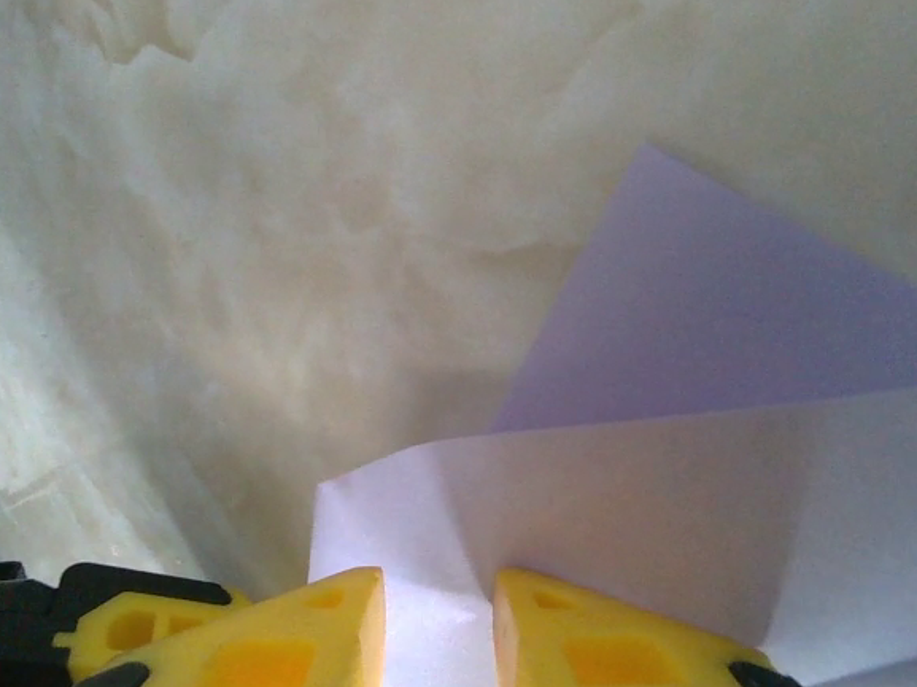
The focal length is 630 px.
Input: Report fingertip-to-lilac paper @ (700, 304) range. I need it in centimeters. Leave out the unit.
Output: 5.6
